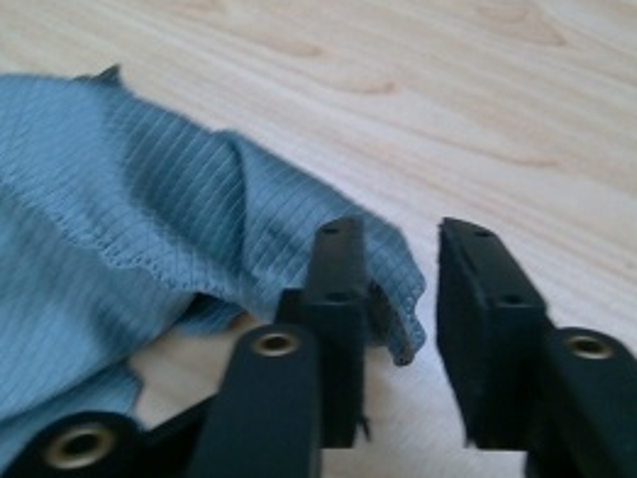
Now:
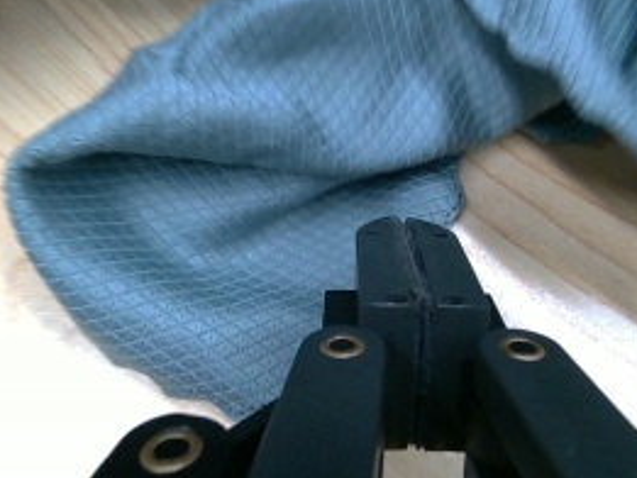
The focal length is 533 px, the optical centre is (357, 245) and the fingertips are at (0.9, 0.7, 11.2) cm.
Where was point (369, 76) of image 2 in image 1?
[11, 325]
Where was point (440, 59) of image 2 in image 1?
[80, 289]
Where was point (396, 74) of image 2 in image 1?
[40, 314]
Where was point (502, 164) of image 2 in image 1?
[187, 351]
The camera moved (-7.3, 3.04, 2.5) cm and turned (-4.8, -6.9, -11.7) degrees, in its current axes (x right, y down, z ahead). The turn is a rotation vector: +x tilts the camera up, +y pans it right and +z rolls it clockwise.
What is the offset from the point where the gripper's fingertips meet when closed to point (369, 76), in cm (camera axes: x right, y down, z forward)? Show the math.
Match in image 1: (11, 325)
Lens distortion: small
With the camera's turn undone = (11, 325) rotated by (4.8, 6.9, 11.7) degrees = (93, 216)
Disparity in x = 93 - 369 = -276 px
Pixels from centre = 93 - 357 = -264 px
Depth = (focal length · move right - pixels from centre · move ahead) / disparity = (533 · (-7.3) - (-264) · 2.5) / (-276) = (-3890.9 - (-660)) / (-276) = -3230.9 / (-276) = 11.7 cm
Right of the camera = (x - centre x) · depth / focal length = (369 - 357) · 11.7 / 533 = 0.3 cm
Down from the camera = (y - centre y) · depth / focal length = (76 - 245) · 11.7 / 533 = -3.7 cm
Offset = (right, down, depth) - fingertips = (0.3, -3.7, 11.7) - (0.9, 0.7, 11.2) = (-0.6, -4.4, 0.5) cm
Between the fingers? no
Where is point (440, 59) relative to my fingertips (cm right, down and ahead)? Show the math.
Match in image 1: (80, 289)
Lens distortion: small
With the camera's turn undone = (80, 289) rotated by (4.8, 6.9, 11.7) degrees = (158, 196)
Disparity in x = 158 - 440 = -282 px
Pixels from centre = 158 - 357 = -199 px
Depth = (focal length · move right - pixels from centre · move ahead) / disparity = (533 · (-7.3) - (-199) · 2.5) / (-282) = (-3890.9 - (-497.5)) / (-282) = -3393.4 / (-282) = 12.0 cm
Right of the camera = (x - centre x) · depth / focal length = (440 - 357) · 12.0 / 533 = 1.9 cm
Down from the camera = (y - centre y) · depth / focal length = (59 - 245) · 12.0 / 533 = -4.2 cm
Offset = (right, down, depth) - fingertips = (1.9, -4.2, 12.0) - (0.9, 0.7, 11.2) = (1.0, -4.9, 0.8) cm
Between the fingers? no
